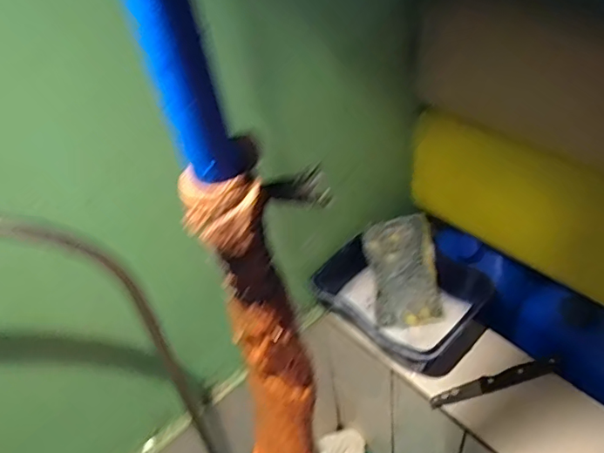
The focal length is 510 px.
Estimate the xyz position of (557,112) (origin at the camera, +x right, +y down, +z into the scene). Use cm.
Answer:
(31.3, -13.9, 61.1)

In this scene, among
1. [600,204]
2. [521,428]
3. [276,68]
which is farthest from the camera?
[276,68]

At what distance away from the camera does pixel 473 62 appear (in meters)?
0.634

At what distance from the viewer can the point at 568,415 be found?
23.12 inches

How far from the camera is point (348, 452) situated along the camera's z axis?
904mm

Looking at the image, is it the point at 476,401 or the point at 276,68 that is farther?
the point at 276,68

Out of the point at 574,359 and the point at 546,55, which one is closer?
the point at 546,55

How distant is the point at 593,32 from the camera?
50.3 centimetres

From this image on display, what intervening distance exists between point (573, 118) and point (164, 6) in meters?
0.589

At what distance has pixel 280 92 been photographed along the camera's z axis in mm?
809

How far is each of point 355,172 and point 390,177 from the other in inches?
2.28

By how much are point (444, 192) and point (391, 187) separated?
0.162 meters

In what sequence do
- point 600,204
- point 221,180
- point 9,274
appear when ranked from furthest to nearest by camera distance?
point 600,204, point 9,274, point 221,180

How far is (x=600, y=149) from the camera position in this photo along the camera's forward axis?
60.3cm

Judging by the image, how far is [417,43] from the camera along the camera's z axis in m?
0.667

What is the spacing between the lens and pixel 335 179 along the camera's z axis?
0.847m

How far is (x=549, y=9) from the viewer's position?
0.516 m

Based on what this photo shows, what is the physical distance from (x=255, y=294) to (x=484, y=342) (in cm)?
52.3

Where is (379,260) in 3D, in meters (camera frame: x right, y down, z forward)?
(0.109, 0.048, 0.713)

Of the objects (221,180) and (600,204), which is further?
(600,204)

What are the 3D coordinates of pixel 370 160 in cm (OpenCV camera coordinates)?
(11.0, -10.5, 80.9)

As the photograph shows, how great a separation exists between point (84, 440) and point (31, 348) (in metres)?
0.244

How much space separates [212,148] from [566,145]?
58.5cm
